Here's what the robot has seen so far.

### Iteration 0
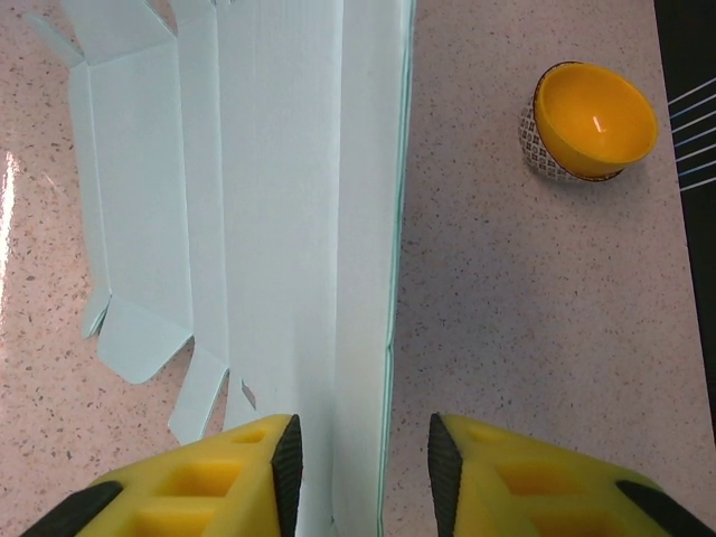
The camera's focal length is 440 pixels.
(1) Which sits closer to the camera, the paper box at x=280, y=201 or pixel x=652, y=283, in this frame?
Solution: The paper box at x=280, y=201.
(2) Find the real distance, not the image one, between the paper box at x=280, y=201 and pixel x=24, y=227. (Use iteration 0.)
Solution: Approx. 27.4 centimetres.
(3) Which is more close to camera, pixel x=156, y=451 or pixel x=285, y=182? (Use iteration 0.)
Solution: Pixel x=285, y=182.

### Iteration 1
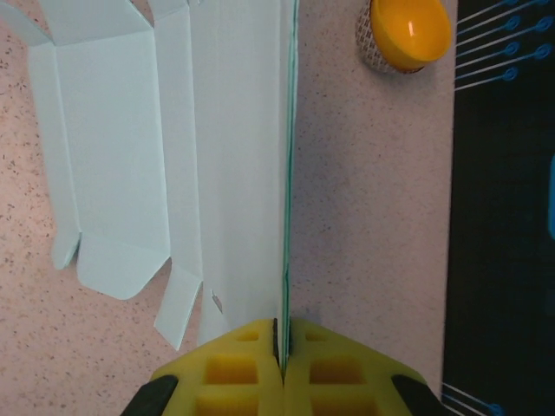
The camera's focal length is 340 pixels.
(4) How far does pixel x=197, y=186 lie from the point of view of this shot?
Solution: Approx. 18.6 centimetres.

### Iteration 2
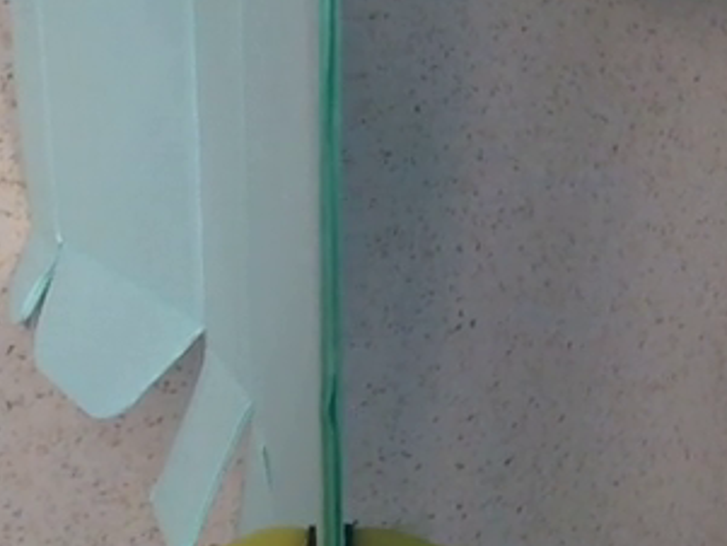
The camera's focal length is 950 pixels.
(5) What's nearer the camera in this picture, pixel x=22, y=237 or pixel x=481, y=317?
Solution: Pixel x=22, y=237.
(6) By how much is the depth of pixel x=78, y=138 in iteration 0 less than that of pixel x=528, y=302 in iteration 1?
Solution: 18.4 centimetres.

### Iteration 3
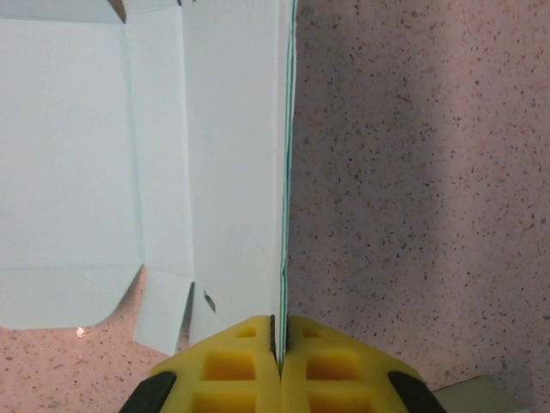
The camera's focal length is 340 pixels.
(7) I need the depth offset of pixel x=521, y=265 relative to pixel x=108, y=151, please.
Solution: Approx. 4.8 centimetres.
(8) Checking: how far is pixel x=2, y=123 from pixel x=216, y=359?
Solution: Approx. 20.3 centimetres.
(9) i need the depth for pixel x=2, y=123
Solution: Approx. 18.9 centimetres.

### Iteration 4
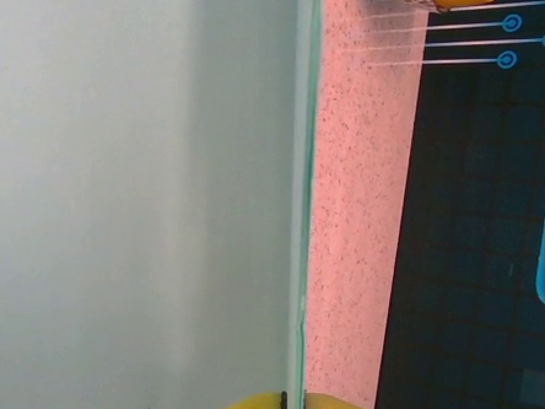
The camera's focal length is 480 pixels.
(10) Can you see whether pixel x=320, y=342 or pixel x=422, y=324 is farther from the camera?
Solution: Pixel x=422, y=324.
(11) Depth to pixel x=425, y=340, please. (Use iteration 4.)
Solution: Approx. 50.2 centimetres.
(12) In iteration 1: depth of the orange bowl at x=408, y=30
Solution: Approx. 43.9 centimetres.
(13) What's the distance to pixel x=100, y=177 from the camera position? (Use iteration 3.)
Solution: Approx. 19.4 centimetres.
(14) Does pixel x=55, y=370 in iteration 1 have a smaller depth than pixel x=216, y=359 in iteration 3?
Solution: Nope.
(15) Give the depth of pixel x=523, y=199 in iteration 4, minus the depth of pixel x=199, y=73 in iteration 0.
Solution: 28.8 centimetres.
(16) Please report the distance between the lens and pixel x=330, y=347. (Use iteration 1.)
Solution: Approx. 7.2 centimetres.
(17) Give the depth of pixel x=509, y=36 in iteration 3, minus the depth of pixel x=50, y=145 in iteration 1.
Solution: -4.0 centimetres.
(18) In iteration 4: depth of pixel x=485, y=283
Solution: Approx. 47.9 centimetres.
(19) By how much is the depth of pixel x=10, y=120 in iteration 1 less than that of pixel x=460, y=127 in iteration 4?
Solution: 22.7 centimetres.
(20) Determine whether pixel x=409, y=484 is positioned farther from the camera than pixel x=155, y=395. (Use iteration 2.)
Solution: Yep.
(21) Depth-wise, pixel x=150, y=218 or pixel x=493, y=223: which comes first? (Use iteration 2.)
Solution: Pixel x=150, y=218.
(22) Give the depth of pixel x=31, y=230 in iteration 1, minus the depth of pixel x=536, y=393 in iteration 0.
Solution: -12.1 centimetres.
